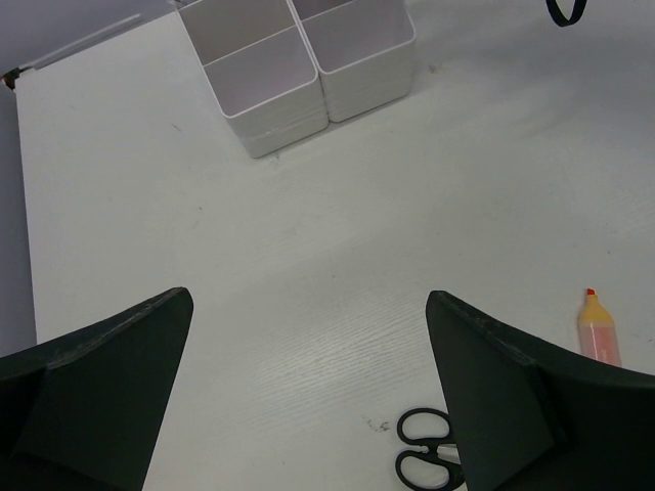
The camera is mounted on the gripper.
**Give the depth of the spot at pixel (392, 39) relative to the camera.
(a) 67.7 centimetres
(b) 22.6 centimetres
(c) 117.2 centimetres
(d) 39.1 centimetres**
(d) 39.1 centimetres

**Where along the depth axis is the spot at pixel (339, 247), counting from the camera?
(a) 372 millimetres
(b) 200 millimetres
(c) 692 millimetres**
(a) 372 millimetres

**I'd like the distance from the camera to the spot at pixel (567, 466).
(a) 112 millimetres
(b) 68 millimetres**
(b) 68 millimetres

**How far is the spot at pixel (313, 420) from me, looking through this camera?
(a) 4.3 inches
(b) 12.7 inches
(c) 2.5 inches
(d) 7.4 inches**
(b) 12.7 inches

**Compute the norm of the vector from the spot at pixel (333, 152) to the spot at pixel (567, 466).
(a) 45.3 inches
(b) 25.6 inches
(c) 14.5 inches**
(c) 14.5 inches

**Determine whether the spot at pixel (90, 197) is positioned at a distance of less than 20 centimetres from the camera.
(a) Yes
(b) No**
(b) No

